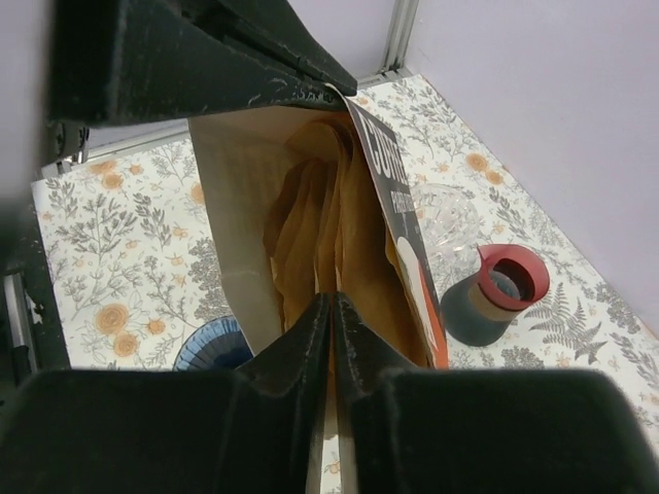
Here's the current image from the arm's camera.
<question>What is the projected distance from the fingertips to the brown coffee filter located at [310, 221] along the approach direction? (Unit: cm)</question>
<answer>roughly 4.4 centimeters</answer>
<question>Tell me which way, left or right, the TCP should go for the open filter bag located at [232, 196].</question>
<answer>left</answer>
<question>how far ahead of the gripper tips is the open filter bag located at [232, 196] along its axis
(Unit: cm)</question>
<answer>roughly 4.7 centimeters</answer>
